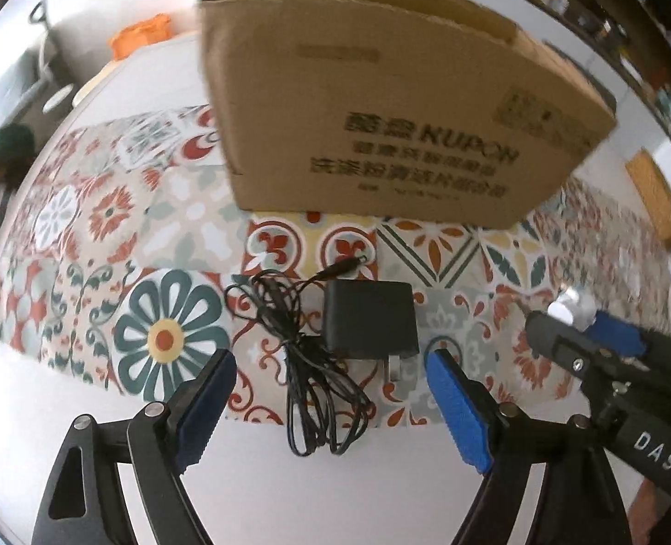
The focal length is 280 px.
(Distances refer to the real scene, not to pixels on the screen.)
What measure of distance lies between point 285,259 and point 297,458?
0.419 feet

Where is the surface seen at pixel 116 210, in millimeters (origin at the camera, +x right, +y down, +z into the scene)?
(-190, -55, 189)

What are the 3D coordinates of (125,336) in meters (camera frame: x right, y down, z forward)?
(-0.144, 0.043, 0.152)

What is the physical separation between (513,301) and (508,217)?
0.069m

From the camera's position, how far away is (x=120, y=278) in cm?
16.7

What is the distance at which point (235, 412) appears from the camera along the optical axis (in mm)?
146

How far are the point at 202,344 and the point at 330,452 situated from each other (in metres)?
0.102

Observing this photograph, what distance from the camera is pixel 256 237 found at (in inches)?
7.55

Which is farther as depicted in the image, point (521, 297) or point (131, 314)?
point (521, 297)

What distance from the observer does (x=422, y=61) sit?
0.290 ft

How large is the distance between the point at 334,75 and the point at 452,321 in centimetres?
16.7

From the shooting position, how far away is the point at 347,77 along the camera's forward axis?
9.9 centimetres

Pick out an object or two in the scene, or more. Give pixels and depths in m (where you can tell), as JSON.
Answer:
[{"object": "black power adapter", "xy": [369, 319], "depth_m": 0.151}, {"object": "tangled black cable", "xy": [302, 369]}, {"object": "open cardboard box", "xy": [371, 116], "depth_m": 0.120}]

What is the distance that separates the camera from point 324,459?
0.463 ft

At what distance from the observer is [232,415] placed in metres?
0.145

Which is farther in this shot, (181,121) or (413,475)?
(181,121)

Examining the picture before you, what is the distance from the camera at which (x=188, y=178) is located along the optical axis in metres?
0.208

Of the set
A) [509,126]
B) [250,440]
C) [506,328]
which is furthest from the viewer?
[506,328]
